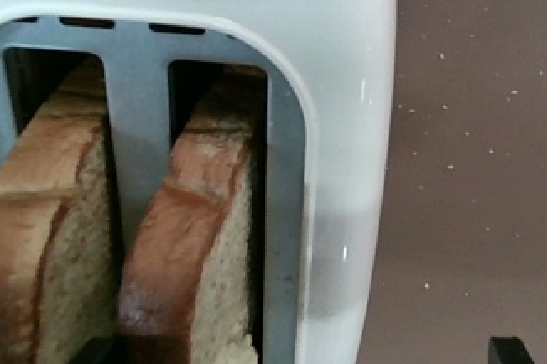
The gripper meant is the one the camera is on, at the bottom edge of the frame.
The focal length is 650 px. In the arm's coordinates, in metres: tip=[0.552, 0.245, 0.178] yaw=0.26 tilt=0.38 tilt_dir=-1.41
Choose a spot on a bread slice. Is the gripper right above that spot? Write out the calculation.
Bread slice: at (32, 277)
Spot straight below the gripper: (315, 290)
Error right in the image ~ -0.055 m
Error up in the image ~ 0.037 m
Image right, in the arm's axes = (cos(yaw), sin(yaw)) = (cos(0.26), sin(0.26)) = (0.966, 0.257)
Image up, in the arm's axes = (-sin(yaw), cos(yaw)) = (-0.257, 0.966)
Move = error right * image right + error up * image up = -0.055 * (0.966, 0.257) + 0.037 * (-0.257, 0.966) = (-0.063, 0.022) m
Target = tip + move = (0.552, 0.245) + (-0.063, 0.022) = (0.489, 0.267) m
Distance to move = sqrt((-0.063)**2 + 0.022**2) = 0.067 m
Lined up (within 0.02 m)? 0.067 >= 0.02, so no
